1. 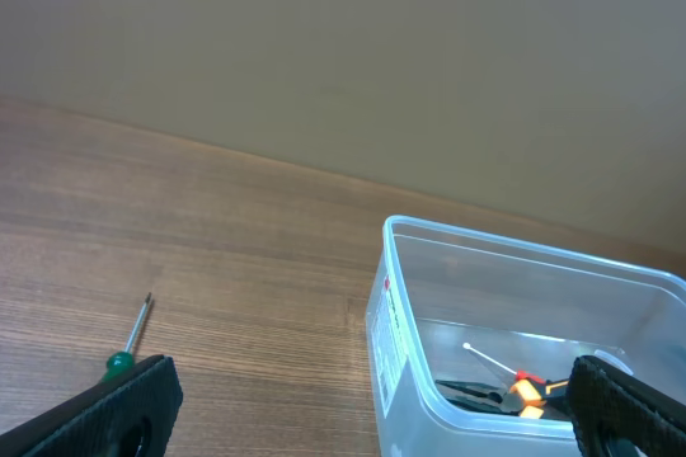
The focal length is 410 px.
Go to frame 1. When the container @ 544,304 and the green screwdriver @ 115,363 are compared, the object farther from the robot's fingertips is the container.
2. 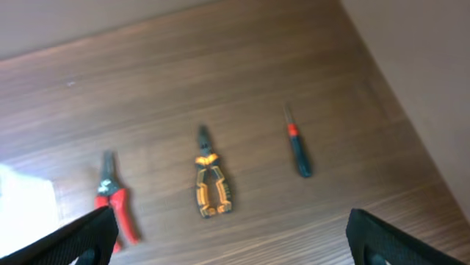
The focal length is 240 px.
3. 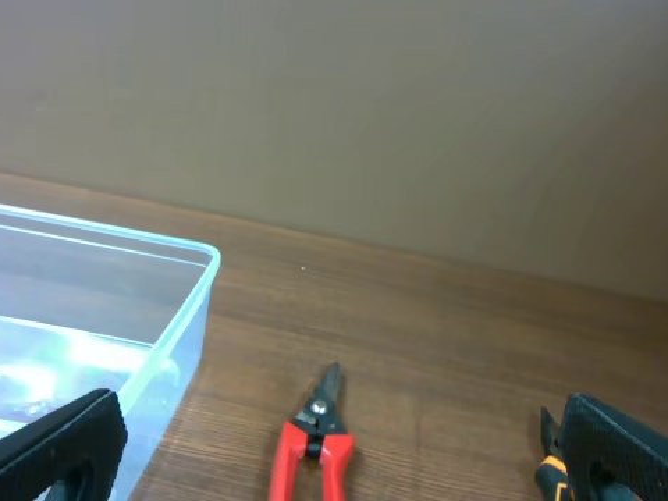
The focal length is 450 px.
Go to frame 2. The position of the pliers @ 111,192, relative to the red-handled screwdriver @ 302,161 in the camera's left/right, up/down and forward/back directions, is 33.2cm left, 5.2cm down and 1.2cm back.
